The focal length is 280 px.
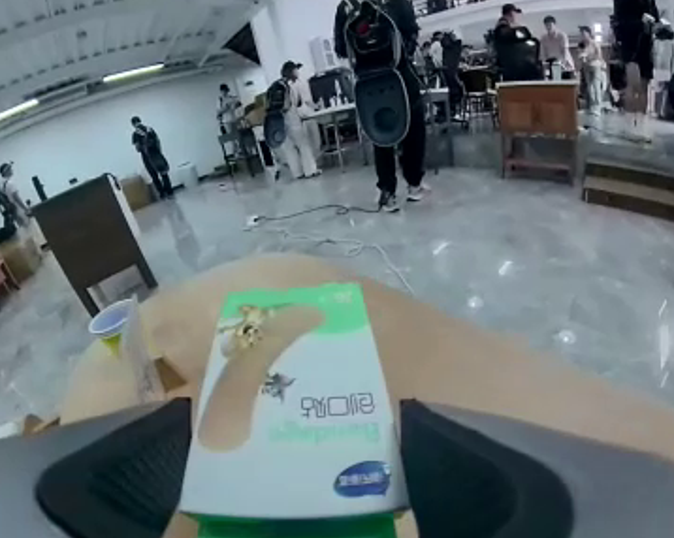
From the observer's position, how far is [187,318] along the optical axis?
16.91 inches

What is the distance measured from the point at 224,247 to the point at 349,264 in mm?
1030

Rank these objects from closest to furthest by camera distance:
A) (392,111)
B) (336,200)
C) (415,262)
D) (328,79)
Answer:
(415,262) → (392,111) → (336,200) → (328,79)

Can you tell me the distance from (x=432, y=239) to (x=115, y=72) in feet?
18.686

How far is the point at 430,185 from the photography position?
2349 mm

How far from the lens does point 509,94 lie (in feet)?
5.906

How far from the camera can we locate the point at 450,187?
2.226 metres

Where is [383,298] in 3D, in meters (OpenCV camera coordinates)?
(0.064, 0.040, 0.393)

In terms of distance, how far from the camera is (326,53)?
435.2 centimetres

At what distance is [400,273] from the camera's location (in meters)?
1.283

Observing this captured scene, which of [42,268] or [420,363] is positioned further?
[42,268]

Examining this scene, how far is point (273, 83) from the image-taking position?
9.916 feet

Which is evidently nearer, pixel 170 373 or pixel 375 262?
pixel 170 373

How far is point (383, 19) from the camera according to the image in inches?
52.69

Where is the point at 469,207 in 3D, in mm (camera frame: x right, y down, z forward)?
(886, -398, 1805)

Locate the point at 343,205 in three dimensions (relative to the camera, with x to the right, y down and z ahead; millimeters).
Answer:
(59, -510, 2259)

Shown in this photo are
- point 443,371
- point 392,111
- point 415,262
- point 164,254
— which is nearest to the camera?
point 443,371

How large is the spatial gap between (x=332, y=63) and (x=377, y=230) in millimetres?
4507

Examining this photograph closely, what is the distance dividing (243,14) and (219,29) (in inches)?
34.14

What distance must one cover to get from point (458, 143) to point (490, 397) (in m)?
3.048

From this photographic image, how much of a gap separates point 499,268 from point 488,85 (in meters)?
2.763

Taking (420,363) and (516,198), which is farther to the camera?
(516,198)

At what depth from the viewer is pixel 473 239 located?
143.5cm
